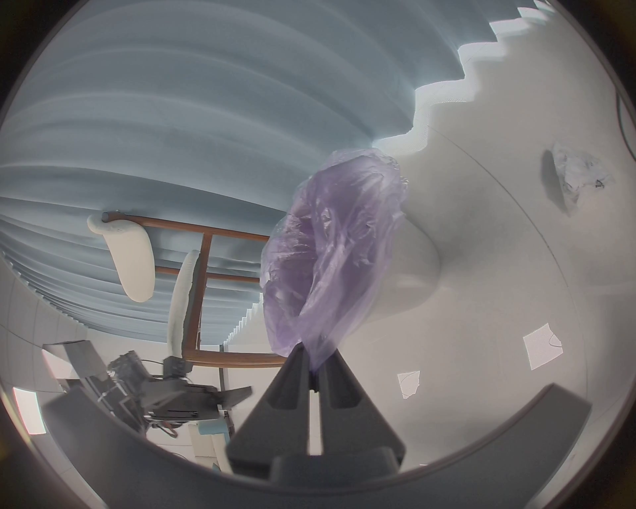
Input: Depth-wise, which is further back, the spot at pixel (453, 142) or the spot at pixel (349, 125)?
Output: The spot at pixel (349, 125).
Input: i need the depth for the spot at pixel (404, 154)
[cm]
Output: ~38 cm.
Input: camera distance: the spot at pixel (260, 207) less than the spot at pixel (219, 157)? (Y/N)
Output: N.
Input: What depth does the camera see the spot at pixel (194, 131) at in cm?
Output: ~30 cm.
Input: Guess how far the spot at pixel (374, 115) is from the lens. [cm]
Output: ~31 cm.
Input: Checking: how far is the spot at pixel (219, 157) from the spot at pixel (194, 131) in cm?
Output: ~9 cm.
